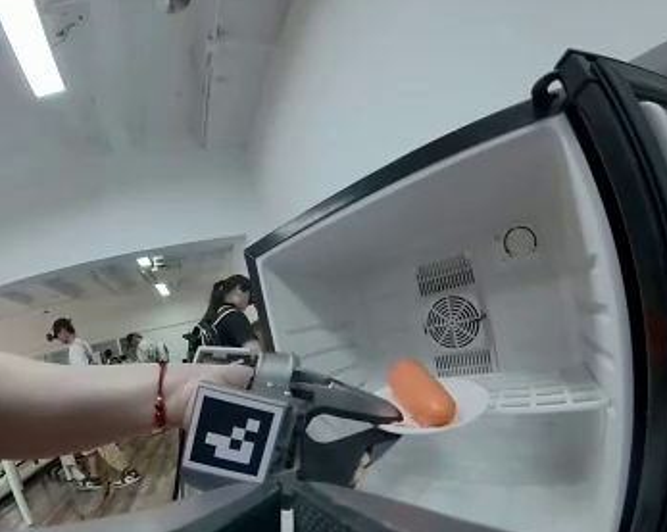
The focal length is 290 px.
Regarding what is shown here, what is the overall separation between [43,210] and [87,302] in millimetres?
2105

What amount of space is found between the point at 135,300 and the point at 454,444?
4697mm

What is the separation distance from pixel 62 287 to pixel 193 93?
330.6cm

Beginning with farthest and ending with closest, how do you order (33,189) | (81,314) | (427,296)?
(81,314), (33,189), (427,296)

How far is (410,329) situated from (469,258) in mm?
148

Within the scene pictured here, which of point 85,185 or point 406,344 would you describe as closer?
point 406,344

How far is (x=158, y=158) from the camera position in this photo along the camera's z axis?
267.8 cm

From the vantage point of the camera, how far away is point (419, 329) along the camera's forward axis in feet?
1.57

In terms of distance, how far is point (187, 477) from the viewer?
4.86 inches

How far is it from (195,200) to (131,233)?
0.69 m

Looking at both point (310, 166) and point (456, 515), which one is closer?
point (456, 515)

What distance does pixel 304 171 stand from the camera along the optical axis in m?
2.02

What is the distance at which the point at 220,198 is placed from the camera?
285.2cm

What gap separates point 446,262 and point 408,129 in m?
0.89

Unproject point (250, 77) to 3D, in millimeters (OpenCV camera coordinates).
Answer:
(-619, -1613, 2306)

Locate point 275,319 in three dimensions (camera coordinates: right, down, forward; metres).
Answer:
(-0.079, 0.073, 0.394)

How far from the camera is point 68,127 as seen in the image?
206.0 cm

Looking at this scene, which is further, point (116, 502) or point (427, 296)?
point (116, 502)

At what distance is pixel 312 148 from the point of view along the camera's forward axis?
1.88 metres

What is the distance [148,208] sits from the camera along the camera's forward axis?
2.50m

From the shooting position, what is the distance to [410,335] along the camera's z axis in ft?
1.60

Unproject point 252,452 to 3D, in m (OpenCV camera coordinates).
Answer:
(-0.043, 0.104, 0.136)

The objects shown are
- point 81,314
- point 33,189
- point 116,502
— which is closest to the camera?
point 116,502
